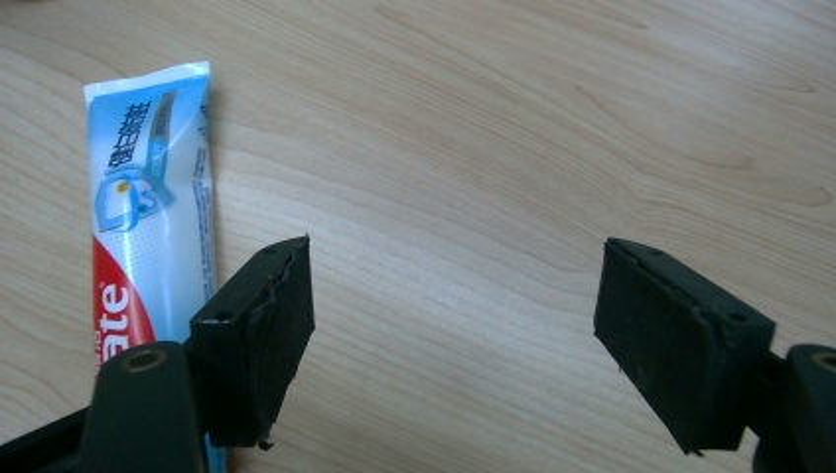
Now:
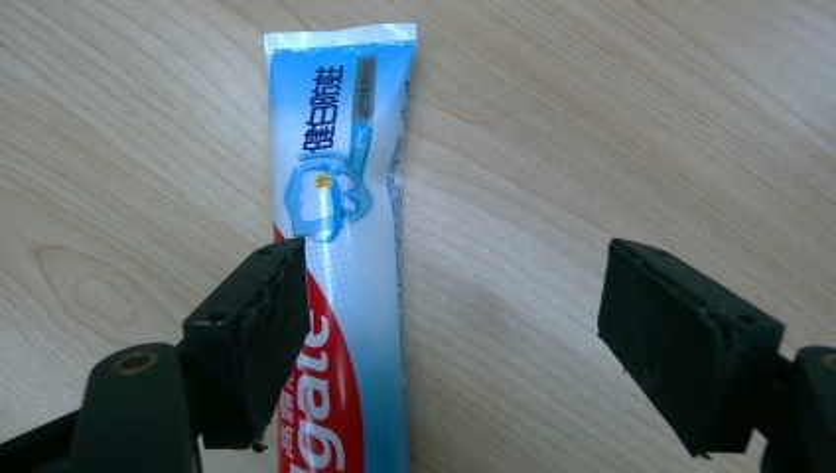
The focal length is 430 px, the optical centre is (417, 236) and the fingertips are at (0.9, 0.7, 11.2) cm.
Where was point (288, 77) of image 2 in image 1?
[104, 116]
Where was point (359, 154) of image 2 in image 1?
[157, 163]
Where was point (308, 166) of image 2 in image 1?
[112, 178]
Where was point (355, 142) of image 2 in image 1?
[152, 155]
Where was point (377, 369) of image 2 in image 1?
[175, 325]
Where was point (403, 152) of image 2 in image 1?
[208, 161]
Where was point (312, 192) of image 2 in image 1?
[114, 196]
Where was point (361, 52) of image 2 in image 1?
[166, 89]
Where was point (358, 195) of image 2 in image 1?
[156, 194]
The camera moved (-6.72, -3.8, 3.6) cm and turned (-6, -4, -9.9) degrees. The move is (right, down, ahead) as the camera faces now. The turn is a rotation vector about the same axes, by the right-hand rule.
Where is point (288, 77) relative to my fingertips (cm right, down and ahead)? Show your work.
Same point in image 1: (104, 116)
Lens distortion: small
With the camera's turn undone = (104, 116) rotated by (6, 4, 9.9) degrees = (165, 23)
Shift in x = 165 - 288 = -123 px
Pixels from centre = 165 - 417 = -252 px
Depth = (focal length * move right - pixels from centre * move ahead) / shift = (430 * (-6.72) - (-252) * 3.6) / (-123) = (-2889.6 - (-907.2)) / (-123) = -1982.4 / (-123) = 16.1 cm
Right of the camera = (x - centre x) * depth / focal length = (288 - 417) * 16.1 / 430 = -4.8 cm
Down from the camera = (y - centre y) * depth / focal length = (77 - 236) * 16.1 / 430 = -6.0 cm
Offset = (right, down, depth) - fingertips = (-4.8, -6.0, 16.1) - (0.9, 0.7, 11.2) = (-5.7, -6.7, 4.9) cm
Between the fingers? no
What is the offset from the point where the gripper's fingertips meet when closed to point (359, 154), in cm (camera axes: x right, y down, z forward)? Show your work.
Same point in image 1: (157, 163)
Lens distortion: small
With the camera's turn undone = (157, 163) rotated by (6, 4, 9.9) degrees = (209, 78)
Shift in x = 209 - 359 = -150 px
Pixels from centre = 209 - 417 = -208 px
Depth = (focal length * move right - pixels from centre * move ahead) / shift = (430 * (-6.72) - (-208) * 3.6) / (-150) = (-2889.6 - (-748.8)) / (-150) = -2140.8 / (-150) = 14.3 cm
Right of the camera = (x - centre x) * depth / focal length = (359 - 417) * 14.3 / 430 = -1.9 cm
Down from the camera = (y - centre y) * depth / focal length = (154 - 236) * 14.3 / 430 = -2.7 cm
Offset = (right, down, depth) - fingertips = (-1.9, -2.7, 14.3) - (0.9, 0.7, 11.2) = (-2.8, -3.4, 3.1) cm
Between the fingers? no
